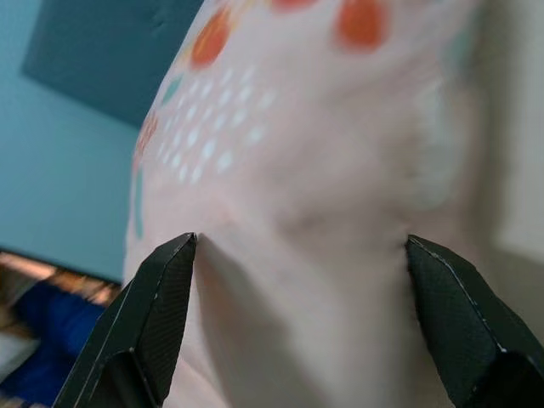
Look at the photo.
true distance the point at 205,77 to the point at 288,324 ... 11.3 centimeters
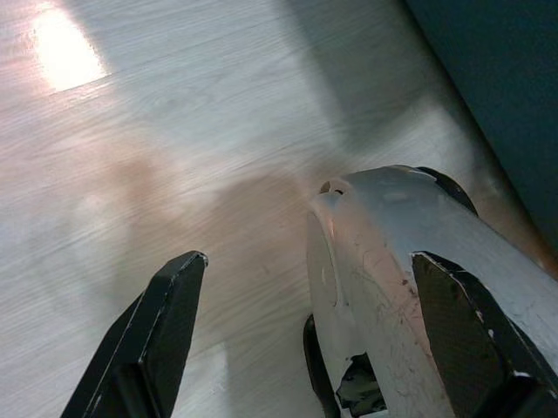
true distance the point at 451,138 to the point at 22,289 ... 62.3 centimeters
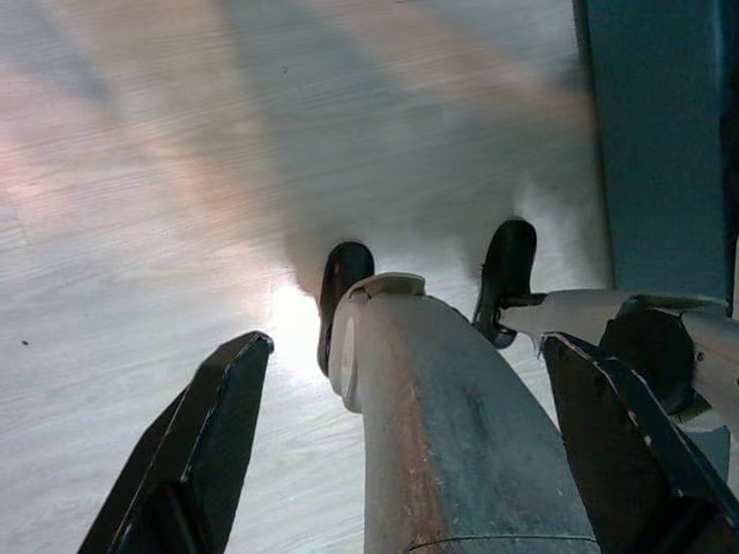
true distance the point at 194,122 to the point at 186,129 ... 1.3 centimeters
